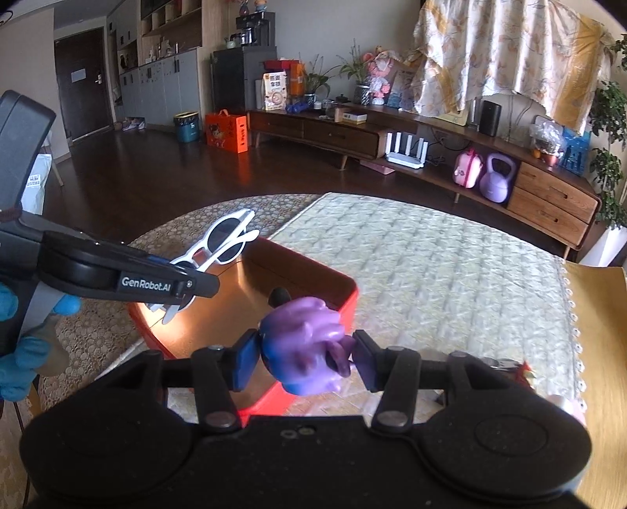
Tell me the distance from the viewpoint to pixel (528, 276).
The depth is 39.7 centimetres.
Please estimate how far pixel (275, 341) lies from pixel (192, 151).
Looks like 263.5 centimetres.
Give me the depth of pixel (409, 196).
It's 164.3 centimetres away.
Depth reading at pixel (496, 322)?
Roughly 32.6 centimetres.
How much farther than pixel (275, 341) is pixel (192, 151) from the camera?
Around 218.3 centimetres, I think.
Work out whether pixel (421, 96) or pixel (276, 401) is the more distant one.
Pixel (421, 96) is more distant.
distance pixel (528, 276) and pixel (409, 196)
roughly 134.0 centimetres
